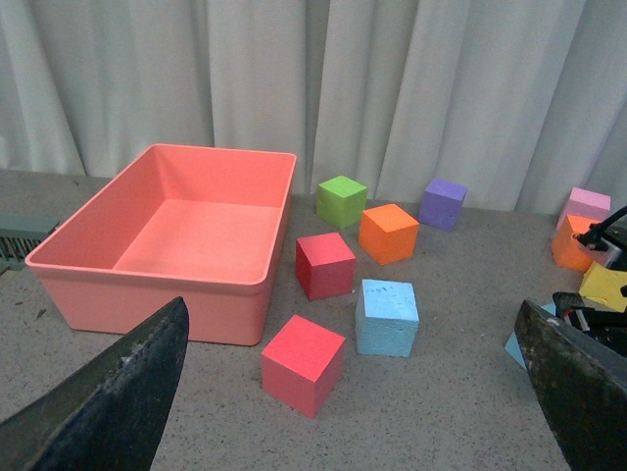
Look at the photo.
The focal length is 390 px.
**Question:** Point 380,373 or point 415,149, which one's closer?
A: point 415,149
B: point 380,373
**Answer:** B: point 380,373

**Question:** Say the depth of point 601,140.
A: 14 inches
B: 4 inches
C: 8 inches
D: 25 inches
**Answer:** D: 25 inches

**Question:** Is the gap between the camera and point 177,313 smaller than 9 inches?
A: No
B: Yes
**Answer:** B: Yes

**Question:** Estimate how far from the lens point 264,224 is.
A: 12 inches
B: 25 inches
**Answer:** B: 25 inches

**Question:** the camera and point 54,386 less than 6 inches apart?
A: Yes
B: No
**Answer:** B: No

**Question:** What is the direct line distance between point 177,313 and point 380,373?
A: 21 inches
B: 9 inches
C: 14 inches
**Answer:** C: 14 inches

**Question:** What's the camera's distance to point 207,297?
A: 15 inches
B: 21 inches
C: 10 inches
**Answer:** A: 15 inches

